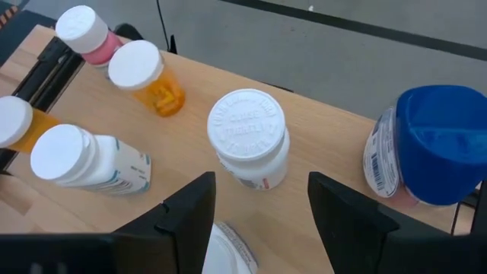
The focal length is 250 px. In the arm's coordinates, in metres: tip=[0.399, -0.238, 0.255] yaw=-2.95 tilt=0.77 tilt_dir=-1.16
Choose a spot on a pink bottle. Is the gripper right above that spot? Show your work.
Pink bottle: at (91, 36)
Spot straight below the gripper: (281, 207)
Offset right in the image ≈ -0.152 m
Offset up in the image ≈ 0.141 m
Image right, in the arm's axes = (cos(yaw), sin(yaw)) = (cos(-2.95), sin(-2.95)) = (-0.982, -0.190)
Image up, in the arm's axes = (-sin(yaw), cos(yaw)) = (0.190, -0.982)
Move = offset right × image right + offset up × image up = -0.152 × (-0.982, -0.190) + 0.141 × (0.190, -0.982) = (0.176, -0.110) m
Target = tip + move = (0.399, -0.238) + (0.176, -0.110) = (0.575, -0.348) m
Distance to move = √(0.176² + (-0.110)²) = 0.208 m
Lined up (within 0.02 m)? 0.208 ≥ 0.02, so no
